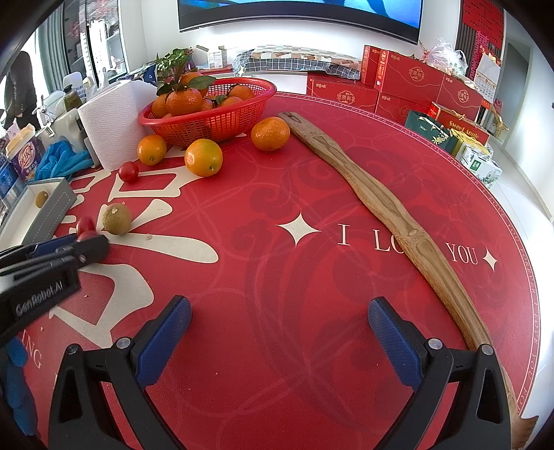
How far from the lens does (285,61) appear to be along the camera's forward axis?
1.042 metres

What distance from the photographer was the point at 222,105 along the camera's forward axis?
0.684 feet

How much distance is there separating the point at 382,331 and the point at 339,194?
11.4cm

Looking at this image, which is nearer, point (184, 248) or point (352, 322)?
point (352, 322)

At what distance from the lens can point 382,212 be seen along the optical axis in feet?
0.480

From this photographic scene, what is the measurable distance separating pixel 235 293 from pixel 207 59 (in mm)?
1815

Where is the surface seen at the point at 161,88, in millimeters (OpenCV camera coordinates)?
(-144, -183, 186)

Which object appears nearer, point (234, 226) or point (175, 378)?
point (175, 378)

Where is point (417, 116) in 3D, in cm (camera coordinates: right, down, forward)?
(74.8, -65.1, 83.8)

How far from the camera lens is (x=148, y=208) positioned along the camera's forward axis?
0.520 feet

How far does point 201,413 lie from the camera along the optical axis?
76 mm

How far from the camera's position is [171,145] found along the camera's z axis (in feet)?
0.720

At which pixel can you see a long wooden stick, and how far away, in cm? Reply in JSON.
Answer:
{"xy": [391, 211], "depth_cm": 14.7}

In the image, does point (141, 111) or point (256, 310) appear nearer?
point (256, 310)

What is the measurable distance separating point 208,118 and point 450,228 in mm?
246

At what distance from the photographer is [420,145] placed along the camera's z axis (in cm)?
24.0

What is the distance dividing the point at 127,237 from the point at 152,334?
0.353 ft

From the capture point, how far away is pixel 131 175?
173mm
